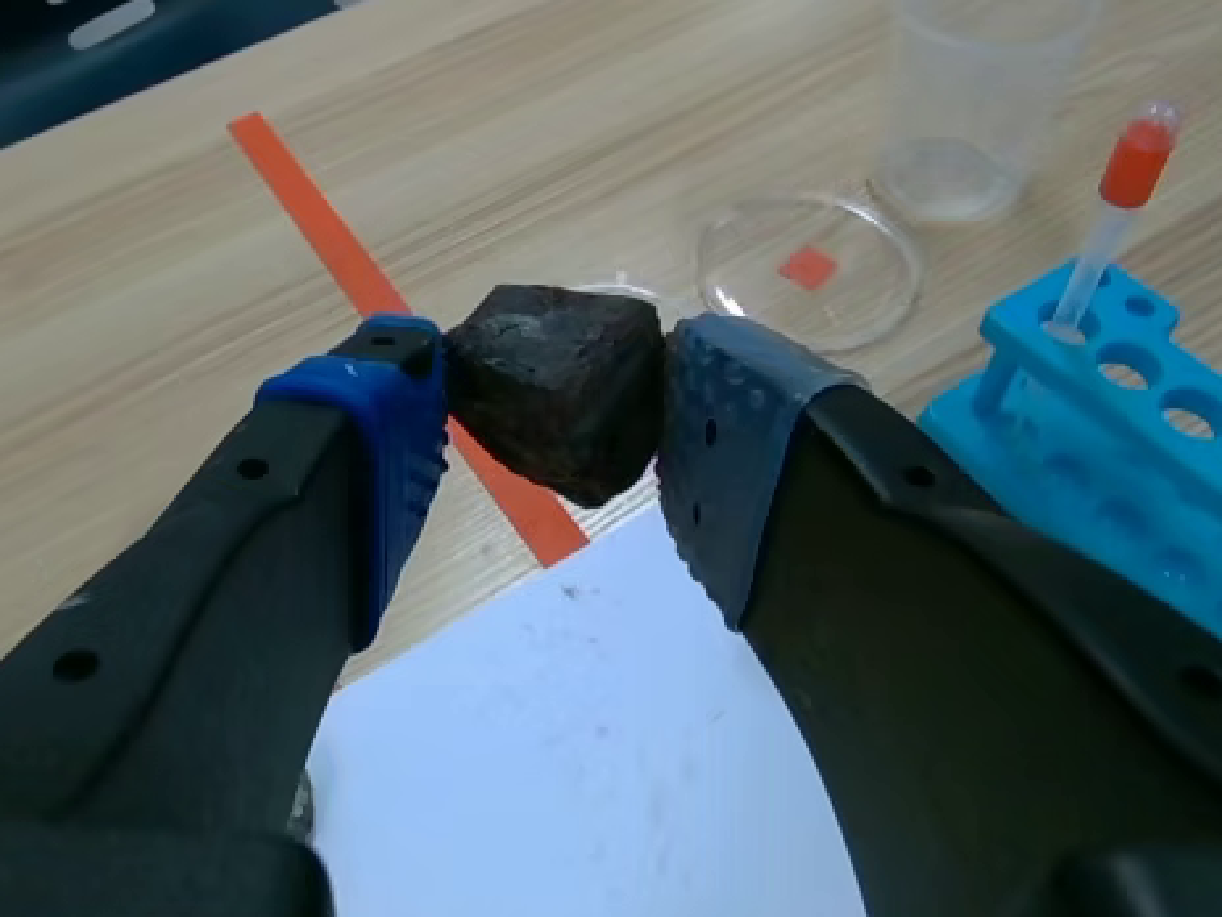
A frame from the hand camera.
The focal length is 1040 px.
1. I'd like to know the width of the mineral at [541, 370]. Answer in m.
About 0.029 metres
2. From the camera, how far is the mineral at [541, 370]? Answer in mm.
About 131 millimetres
